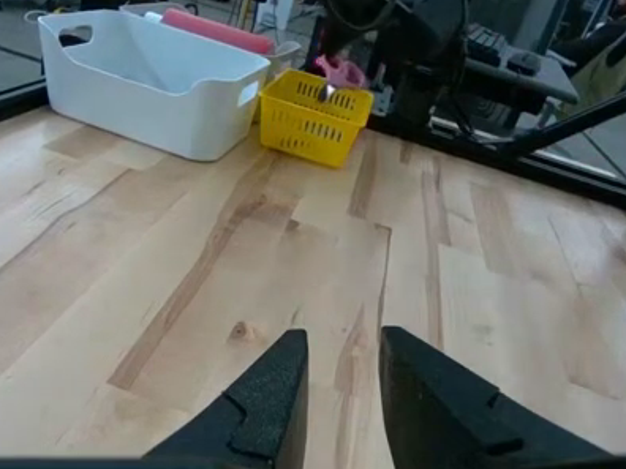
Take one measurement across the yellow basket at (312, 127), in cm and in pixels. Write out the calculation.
Actual size ≈ 10.3 cm
Edges: (261, 102), (358, 131)
Apparent size = √((358 - 261)² + (131 - 102)²) = 101 px
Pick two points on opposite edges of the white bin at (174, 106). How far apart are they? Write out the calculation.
Actual size ≈ 20.2 cm
Edges: (41, 46), (251, 116)
Apparent size = √((251 - 41)² + (116 - 46)²) = 221 px
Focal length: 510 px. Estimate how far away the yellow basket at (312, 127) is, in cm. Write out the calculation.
Distance = focal length · actual size / apparent size = 510 · 10.3 / 101 = 52.0 cm
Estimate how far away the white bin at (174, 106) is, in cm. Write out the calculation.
Distance = focal length · actual size / apparent size = 510 · 20.2 / 221 = 46.6 cm
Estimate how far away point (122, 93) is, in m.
0.462
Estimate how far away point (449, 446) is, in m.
0.068
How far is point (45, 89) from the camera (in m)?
0.502
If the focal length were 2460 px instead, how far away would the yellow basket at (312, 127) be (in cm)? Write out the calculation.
Distance = focal length · actual size / apparent size = 2460 · 10.3 / 101 = 250.9 cm
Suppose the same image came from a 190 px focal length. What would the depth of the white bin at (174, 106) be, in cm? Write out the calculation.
Distance = focal length · actual size / apparent size = 190 · 20.2 / 221 = 17.4 cm
